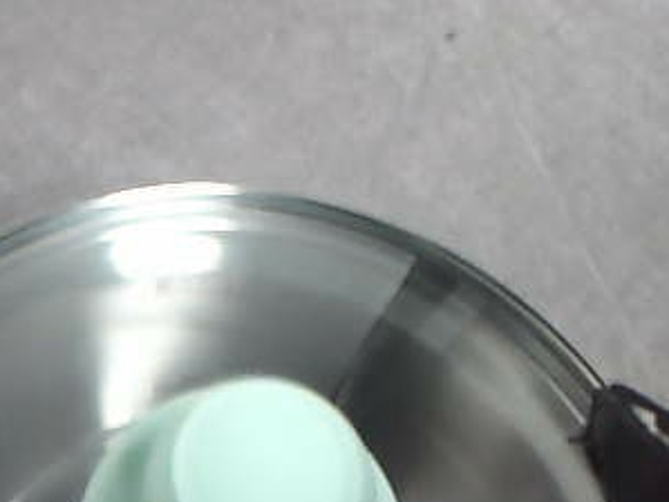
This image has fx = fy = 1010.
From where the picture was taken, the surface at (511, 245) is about 406 millimeters away.
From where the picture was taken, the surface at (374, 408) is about 204 millimeters away.
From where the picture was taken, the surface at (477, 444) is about 195 millimeters away.
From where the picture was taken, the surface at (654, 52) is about 484 millimeters away.
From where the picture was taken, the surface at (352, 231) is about 210 millimeters away.
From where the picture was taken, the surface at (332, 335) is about 209 millimeters away.
